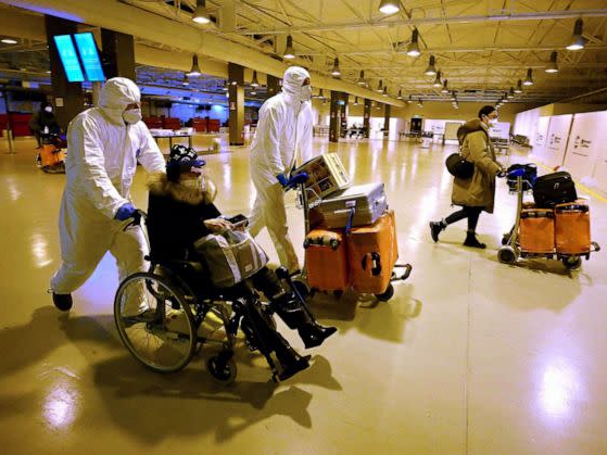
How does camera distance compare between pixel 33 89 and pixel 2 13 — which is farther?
pixel 33 89

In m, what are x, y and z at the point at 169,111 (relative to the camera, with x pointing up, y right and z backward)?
(9.97, -11.45, -33.34)

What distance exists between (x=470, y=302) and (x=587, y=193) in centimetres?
636

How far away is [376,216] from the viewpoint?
2494 mm

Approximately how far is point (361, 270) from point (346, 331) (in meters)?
0.39

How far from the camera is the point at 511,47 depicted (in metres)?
9.92

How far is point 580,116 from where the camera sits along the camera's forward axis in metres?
9.96

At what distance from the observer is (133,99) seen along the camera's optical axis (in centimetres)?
222

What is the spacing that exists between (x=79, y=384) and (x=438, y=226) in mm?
3499

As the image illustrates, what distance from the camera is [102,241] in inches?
91.2

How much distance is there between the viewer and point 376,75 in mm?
19170

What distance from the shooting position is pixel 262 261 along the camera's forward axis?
6.15ft

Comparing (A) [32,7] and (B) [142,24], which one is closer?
(A) [32,7]

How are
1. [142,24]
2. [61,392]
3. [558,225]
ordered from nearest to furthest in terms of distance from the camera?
[61,392], [558,225], [142,24]

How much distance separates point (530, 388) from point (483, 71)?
18161 mm

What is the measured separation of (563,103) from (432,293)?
21.2 metres

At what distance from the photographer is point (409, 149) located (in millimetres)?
18035

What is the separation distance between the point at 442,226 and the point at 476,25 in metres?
7.69

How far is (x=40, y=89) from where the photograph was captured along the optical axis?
21032 millimetres

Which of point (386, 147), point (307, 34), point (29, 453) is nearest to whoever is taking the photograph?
point (29, 453)

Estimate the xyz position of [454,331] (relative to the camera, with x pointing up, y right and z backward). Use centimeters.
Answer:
(-65, 95, -240)

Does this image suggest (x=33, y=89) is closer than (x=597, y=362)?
No

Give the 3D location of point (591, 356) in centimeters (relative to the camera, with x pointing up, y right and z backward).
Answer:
(-74, 164, -217)
